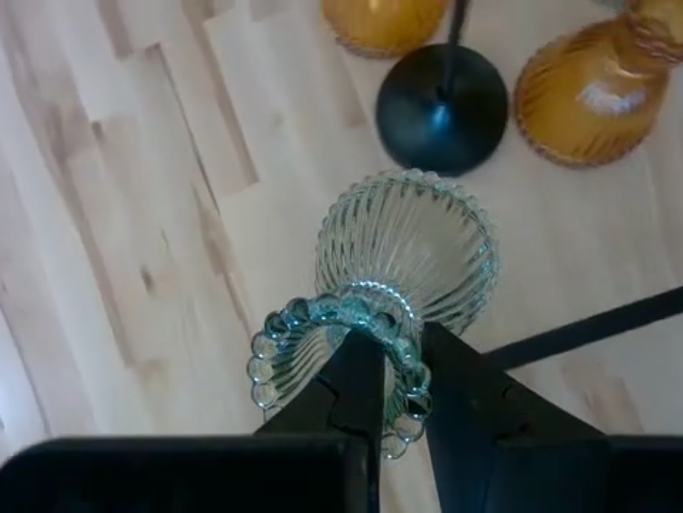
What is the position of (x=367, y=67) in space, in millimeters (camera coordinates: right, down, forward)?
(14, -101, 247)

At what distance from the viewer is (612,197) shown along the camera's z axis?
228 millimetres

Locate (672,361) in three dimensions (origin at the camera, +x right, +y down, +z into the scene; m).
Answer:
(0.267, 0.084, 0.357)

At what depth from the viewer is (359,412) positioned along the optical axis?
0.210 ft

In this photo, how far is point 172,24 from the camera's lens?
1.386ft

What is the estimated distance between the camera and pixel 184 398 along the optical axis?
1.352ft

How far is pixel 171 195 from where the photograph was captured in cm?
41.9

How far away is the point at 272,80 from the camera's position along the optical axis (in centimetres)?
40.8

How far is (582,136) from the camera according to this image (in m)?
0.213

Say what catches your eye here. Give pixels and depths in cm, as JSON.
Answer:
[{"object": "black bulb-based holder", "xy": [441, 106], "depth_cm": 21.9}]

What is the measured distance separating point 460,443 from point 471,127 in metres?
0.182

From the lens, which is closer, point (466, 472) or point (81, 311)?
point (466, 472)

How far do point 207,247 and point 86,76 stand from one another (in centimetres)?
19.9

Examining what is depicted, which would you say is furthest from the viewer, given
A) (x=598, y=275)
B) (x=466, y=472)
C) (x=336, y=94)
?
(x=336, y=94)

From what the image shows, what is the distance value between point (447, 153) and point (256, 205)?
22.2 cm

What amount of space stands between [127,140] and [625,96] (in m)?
0.396

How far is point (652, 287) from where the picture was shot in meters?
0.224

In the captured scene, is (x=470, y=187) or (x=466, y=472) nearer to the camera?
(x=466, y=472)
